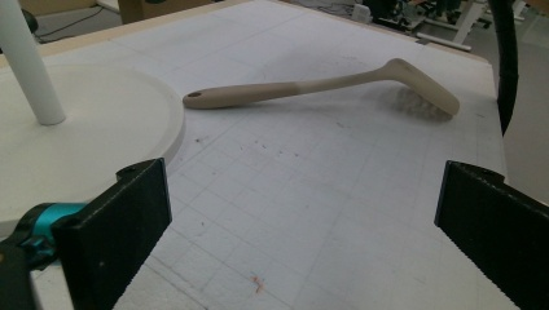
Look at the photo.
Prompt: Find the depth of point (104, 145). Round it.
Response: About 21 centimeters

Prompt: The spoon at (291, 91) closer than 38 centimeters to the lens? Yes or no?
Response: Yes

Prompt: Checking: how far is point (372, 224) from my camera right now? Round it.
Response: About 20 centimeters

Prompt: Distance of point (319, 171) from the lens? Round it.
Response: About 23 centimeters

